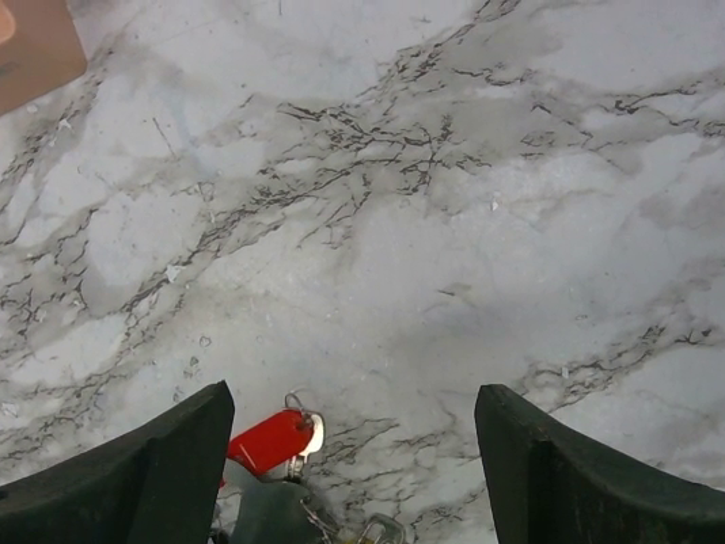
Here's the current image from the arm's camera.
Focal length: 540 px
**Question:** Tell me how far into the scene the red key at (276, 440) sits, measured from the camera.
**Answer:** 25.5cm

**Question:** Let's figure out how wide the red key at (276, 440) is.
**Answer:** 2.1cm

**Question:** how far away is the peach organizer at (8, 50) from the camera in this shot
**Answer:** 22.3cm

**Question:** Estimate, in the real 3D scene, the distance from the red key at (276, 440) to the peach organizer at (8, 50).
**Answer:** 20.4cm

